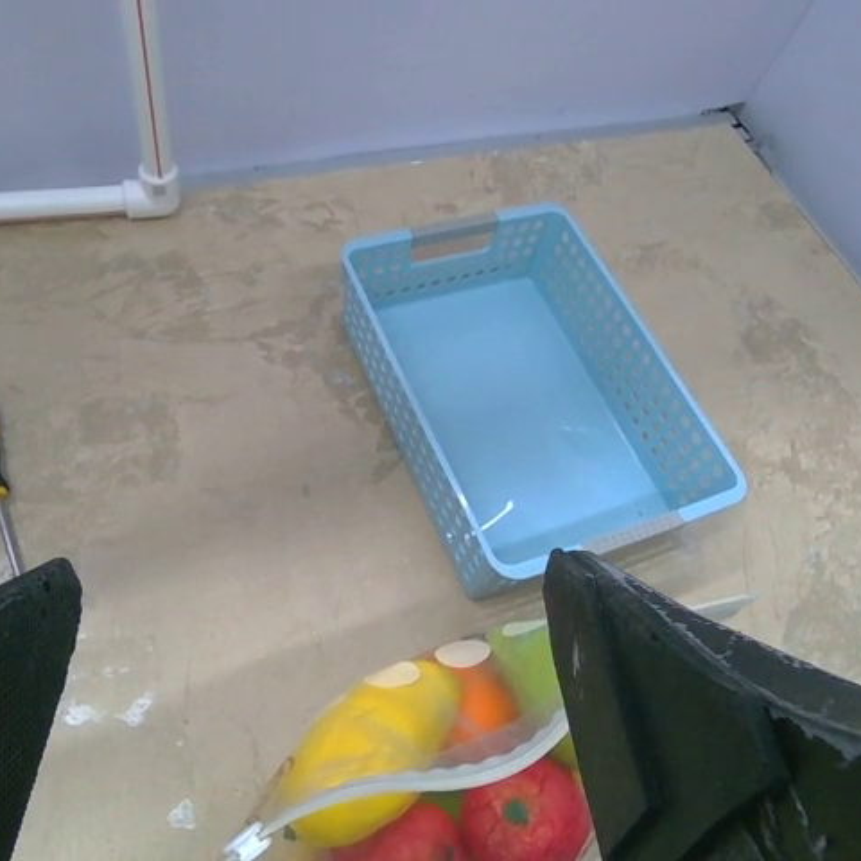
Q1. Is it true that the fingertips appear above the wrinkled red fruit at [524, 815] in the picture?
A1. Yes.

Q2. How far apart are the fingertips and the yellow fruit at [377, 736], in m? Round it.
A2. I estimate 0.24 metres.

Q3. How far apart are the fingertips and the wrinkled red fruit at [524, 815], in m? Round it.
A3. I estimate 0.27 metres.

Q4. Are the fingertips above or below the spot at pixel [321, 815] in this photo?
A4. The fingertips appear above the spot at pixel [321, 815] in the photo.

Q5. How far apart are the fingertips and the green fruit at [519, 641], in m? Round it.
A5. I estimate 0.29 metres.

